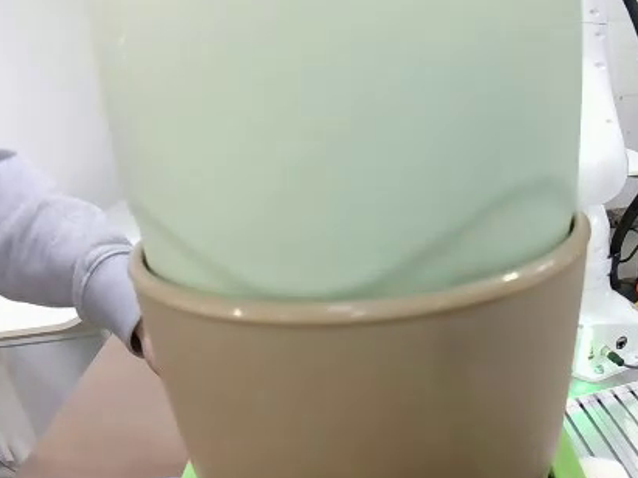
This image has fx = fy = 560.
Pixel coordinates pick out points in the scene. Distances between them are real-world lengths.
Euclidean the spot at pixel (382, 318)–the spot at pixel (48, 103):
285.1 cm
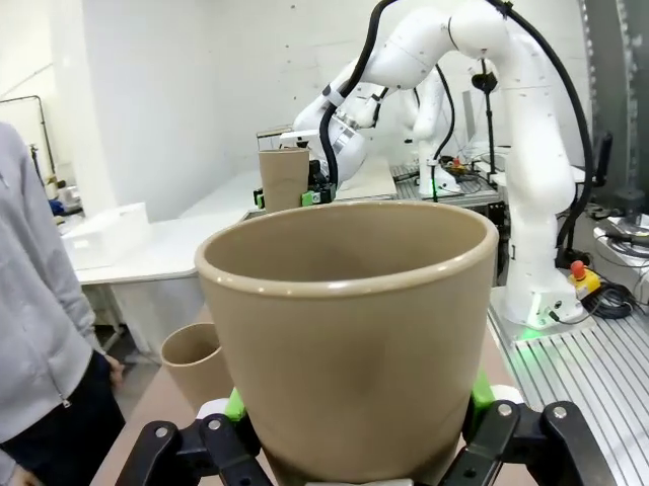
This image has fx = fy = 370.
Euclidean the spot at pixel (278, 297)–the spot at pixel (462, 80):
346.5 cm
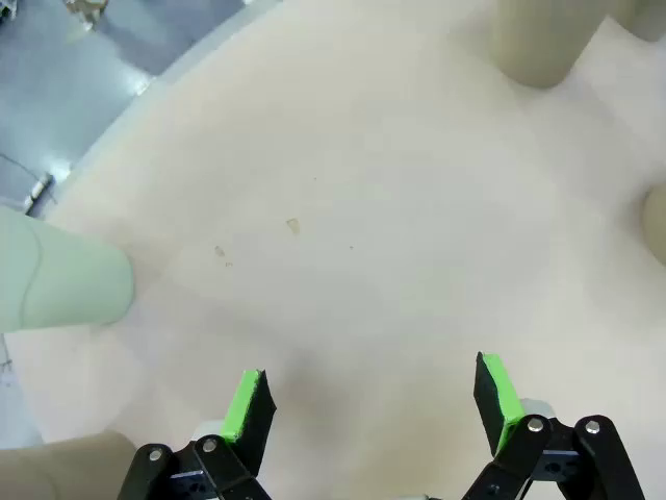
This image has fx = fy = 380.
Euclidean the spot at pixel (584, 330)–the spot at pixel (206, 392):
25.6 cm
